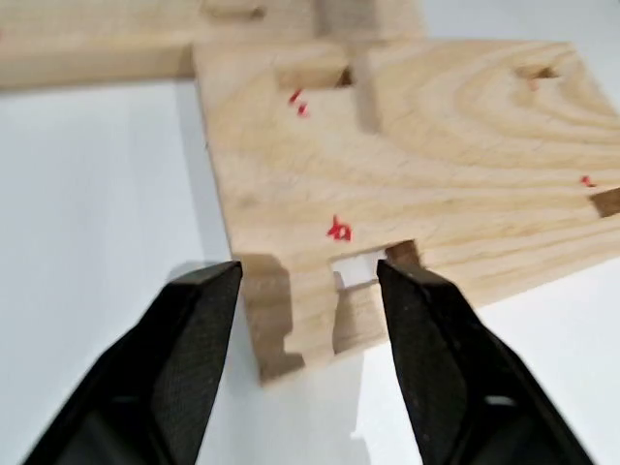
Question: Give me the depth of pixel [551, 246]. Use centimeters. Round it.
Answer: 14

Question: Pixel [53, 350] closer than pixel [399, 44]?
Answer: yes

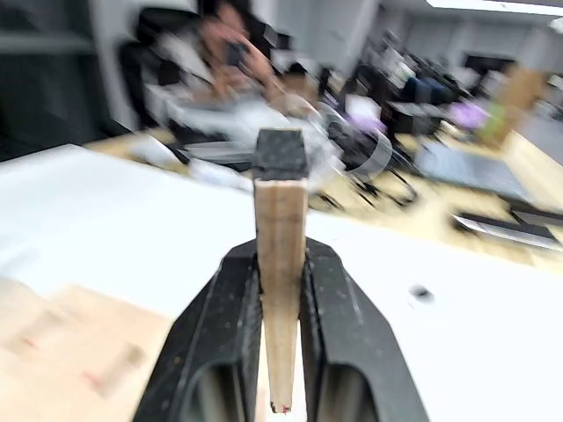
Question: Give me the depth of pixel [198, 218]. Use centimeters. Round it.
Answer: 41

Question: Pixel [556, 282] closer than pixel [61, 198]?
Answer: yes

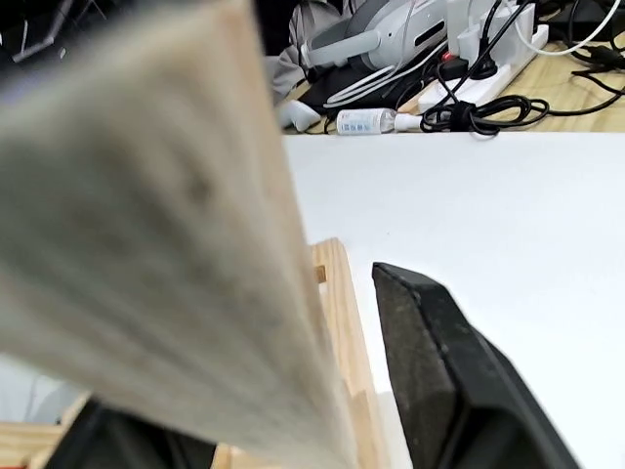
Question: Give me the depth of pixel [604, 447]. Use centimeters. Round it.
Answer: 16

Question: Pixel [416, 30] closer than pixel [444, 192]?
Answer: no

